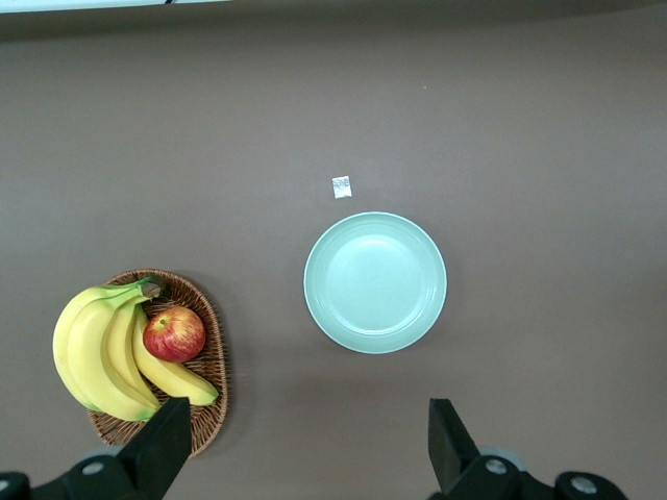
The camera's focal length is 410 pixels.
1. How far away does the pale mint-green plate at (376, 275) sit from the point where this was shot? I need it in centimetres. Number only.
57.8
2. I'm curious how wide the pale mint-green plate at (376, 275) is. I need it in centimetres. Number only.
19.6
